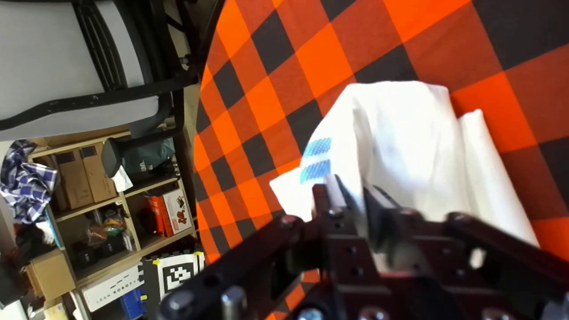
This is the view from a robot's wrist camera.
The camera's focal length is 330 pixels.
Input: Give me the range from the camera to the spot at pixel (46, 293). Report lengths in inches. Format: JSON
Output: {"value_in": 61.9}
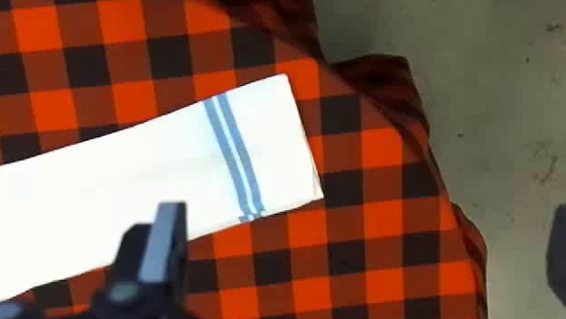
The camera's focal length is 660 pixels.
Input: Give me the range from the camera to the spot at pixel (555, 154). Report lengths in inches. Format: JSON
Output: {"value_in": 57.0}
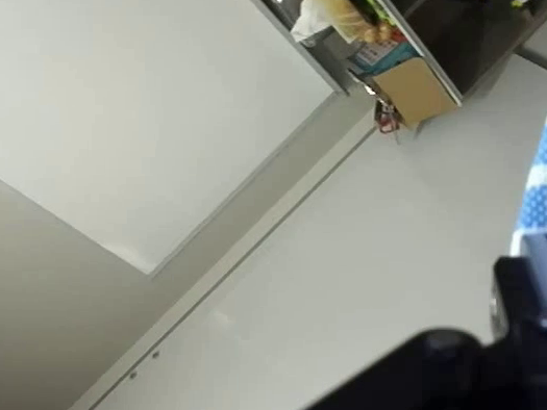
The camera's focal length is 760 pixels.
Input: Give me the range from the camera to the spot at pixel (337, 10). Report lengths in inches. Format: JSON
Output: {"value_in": 82.8}
